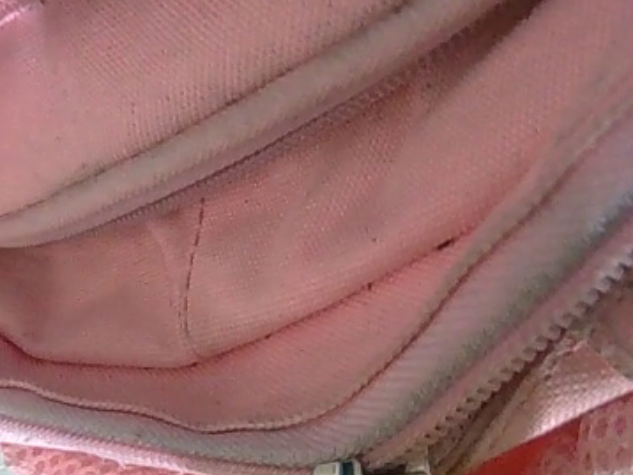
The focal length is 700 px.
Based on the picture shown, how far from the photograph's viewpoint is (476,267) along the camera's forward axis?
86 mm

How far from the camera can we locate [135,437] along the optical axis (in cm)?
11.0

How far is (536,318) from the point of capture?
0.277ft

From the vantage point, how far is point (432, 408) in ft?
0.292

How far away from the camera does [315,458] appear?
93 mm

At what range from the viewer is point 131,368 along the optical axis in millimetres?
123

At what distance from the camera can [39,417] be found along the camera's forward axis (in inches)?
4.74

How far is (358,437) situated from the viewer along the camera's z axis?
91mm

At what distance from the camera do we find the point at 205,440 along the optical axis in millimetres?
103
